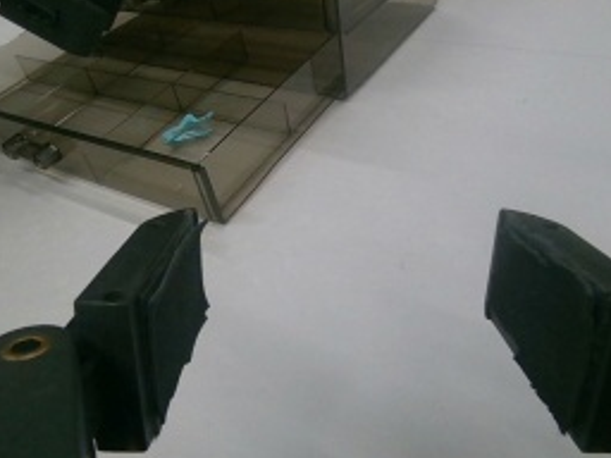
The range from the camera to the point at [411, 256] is 19 cm.
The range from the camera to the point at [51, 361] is 6 cm.
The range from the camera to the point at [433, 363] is 16 cm.
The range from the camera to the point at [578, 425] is 8 cm.
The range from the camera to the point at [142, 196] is 24 cm.
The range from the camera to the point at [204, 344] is 18 cm.
